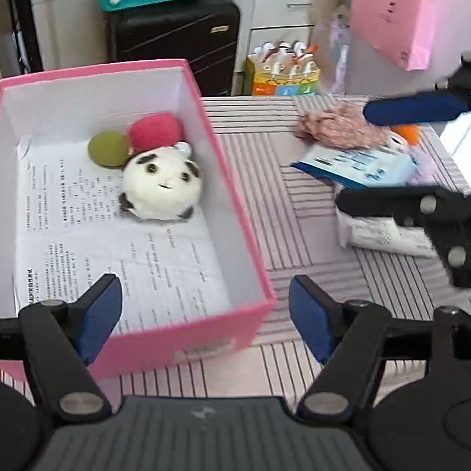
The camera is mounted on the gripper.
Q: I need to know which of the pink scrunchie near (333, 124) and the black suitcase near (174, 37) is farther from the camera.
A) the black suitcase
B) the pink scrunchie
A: A
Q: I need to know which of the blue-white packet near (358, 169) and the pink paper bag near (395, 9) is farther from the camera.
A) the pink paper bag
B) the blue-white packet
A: A
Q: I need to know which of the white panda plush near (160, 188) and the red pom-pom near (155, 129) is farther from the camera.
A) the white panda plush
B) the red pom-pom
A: B
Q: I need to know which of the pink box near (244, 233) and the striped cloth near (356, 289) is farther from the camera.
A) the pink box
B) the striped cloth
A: B
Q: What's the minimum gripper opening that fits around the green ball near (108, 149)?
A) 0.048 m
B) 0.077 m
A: A
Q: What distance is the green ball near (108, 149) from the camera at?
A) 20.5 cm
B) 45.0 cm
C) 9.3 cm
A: B
